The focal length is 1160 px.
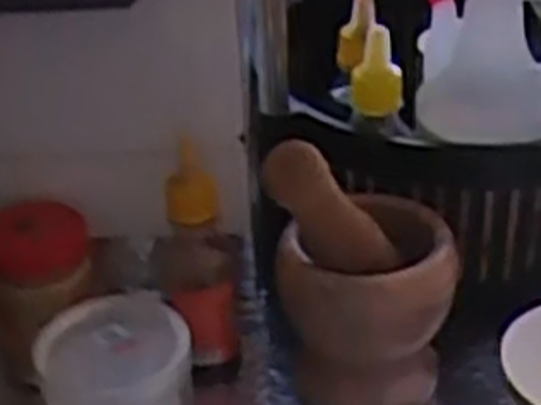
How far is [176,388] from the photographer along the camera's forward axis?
0.609 metres

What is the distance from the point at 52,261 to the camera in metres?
0.695

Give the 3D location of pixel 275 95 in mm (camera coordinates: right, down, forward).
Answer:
(3, -64, 697)

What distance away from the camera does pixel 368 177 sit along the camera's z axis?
0.697 metres

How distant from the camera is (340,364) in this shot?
0.664 m

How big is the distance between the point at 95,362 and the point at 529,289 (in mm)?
307

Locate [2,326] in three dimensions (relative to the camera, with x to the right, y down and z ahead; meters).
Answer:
(-0.165, 0.077, 0.705)

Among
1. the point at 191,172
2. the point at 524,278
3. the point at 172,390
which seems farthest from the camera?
the point at 524,278

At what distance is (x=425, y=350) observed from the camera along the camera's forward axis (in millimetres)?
689

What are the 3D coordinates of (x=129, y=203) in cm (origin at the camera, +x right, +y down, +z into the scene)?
(-8.4, 0.0, 68.8)

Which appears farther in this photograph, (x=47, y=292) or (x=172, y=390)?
(x=47, y=292)

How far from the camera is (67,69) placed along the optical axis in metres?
0.610

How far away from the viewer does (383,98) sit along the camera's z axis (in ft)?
2.321

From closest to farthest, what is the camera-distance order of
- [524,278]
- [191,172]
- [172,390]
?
1. [172,390]
2. [191,172]
3. [524,278]

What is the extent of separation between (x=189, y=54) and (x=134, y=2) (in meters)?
0.084

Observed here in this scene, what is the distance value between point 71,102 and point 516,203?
0.868ft

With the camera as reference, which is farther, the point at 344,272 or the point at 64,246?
the point at 64,246

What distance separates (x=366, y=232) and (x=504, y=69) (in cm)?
14.3

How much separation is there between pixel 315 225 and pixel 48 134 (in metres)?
0.171

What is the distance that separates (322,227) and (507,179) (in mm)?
155

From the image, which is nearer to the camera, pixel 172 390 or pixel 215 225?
pixel 172 390

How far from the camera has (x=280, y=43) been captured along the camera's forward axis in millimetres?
691

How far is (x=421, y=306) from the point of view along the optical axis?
0.638m
